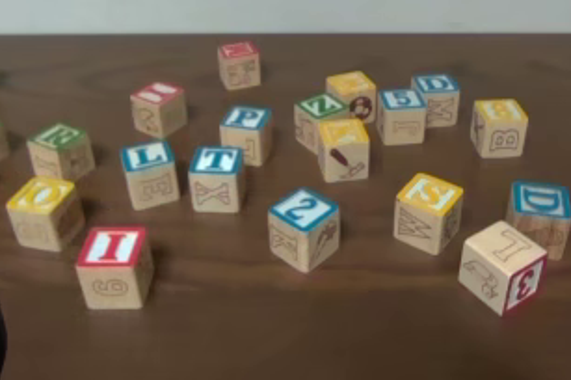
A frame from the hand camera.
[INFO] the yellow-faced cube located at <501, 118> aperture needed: 4 cm
